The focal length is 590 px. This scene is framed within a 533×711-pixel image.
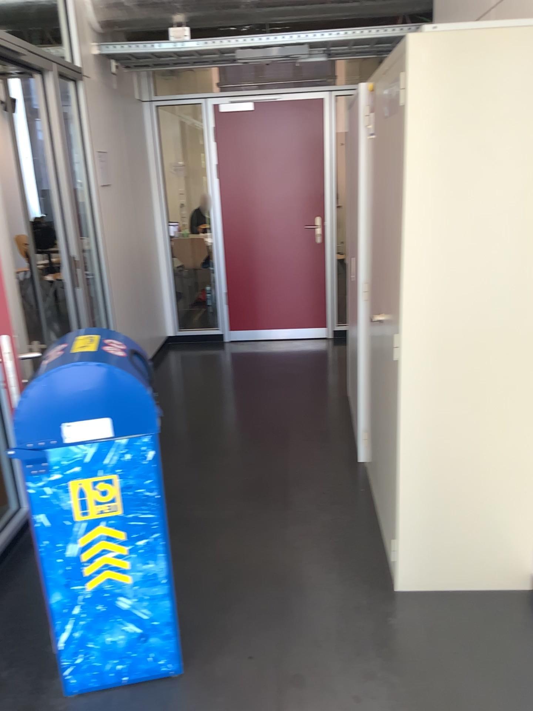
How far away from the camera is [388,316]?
6.83ft

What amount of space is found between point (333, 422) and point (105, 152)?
2.37 m

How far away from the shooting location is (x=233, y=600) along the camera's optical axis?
7.29 feet

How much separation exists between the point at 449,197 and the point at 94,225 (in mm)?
2611

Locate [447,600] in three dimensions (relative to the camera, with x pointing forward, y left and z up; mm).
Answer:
(2184, -664, -912)

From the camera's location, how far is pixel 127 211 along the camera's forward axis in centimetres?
462

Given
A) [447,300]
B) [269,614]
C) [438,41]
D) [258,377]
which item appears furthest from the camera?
[258,377]

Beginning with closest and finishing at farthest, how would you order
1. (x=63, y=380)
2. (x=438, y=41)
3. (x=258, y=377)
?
(x=63, y=380)
(x=438, y=41)
(x=258, y=377)

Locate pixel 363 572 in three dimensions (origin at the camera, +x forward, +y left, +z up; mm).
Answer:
(2334, -380, -865)

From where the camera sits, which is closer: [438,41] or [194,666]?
[438,41]

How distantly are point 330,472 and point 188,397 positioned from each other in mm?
1445

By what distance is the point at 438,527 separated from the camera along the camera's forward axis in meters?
2.16

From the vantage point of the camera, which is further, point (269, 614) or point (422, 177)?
point (269, 614)

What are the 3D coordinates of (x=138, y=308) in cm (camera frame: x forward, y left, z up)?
(488, 106, 37)

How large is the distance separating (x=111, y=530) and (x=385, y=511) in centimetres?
111

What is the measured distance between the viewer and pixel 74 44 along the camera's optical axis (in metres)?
3.41

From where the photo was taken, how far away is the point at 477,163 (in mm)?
1786

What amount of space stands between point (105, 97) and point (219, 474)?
2.71 metres

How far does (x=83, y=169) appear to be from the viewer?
3631 mm

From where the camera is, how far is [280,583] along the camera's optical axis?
7.54 feet

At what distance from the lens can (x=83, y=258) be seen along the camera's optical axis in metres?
3.65

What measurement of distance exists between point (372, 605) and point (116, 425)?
120cm

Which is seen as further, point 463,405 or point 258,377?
point 258,377
